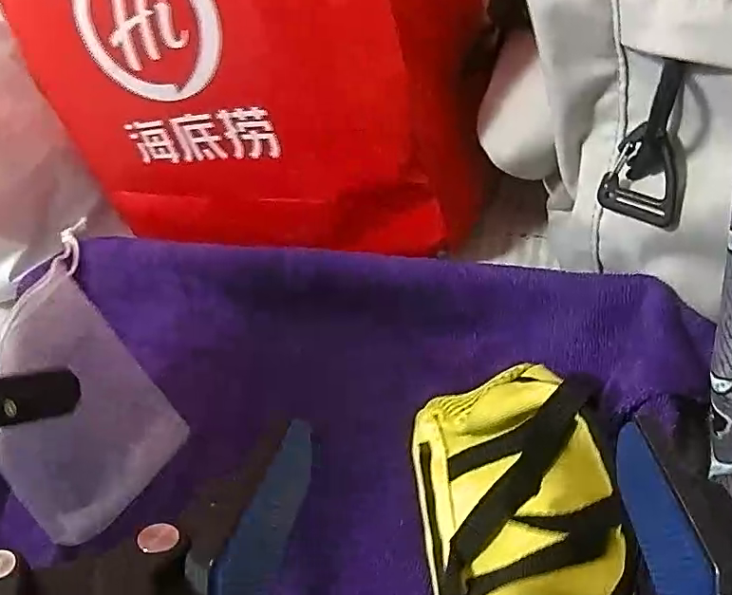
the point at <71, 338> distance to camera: 0.244m
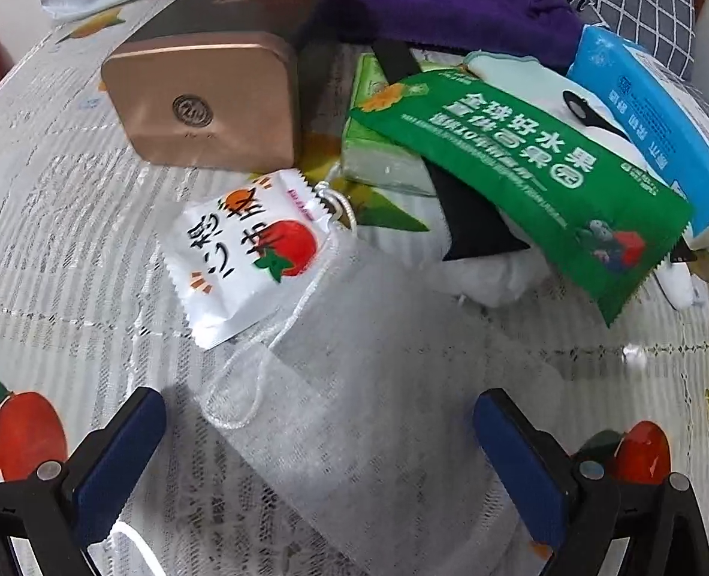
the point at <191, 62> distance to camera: 0.101m
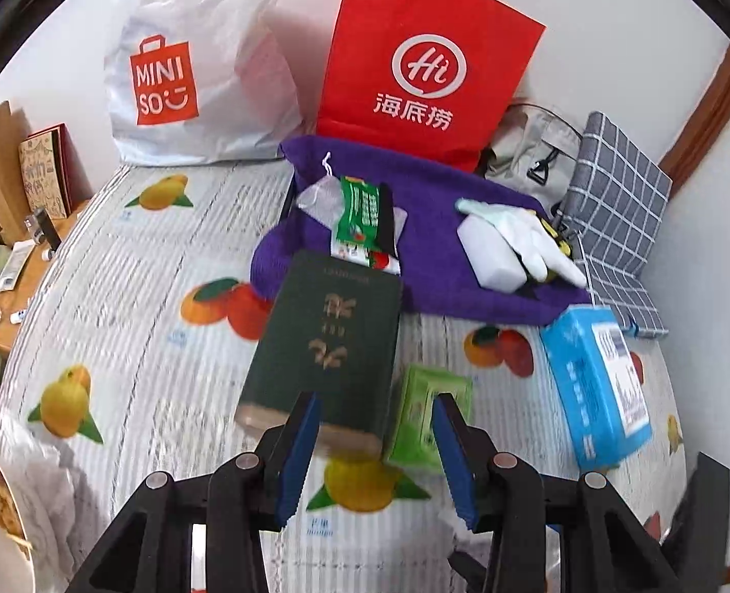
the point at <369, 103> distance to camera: 0.331m
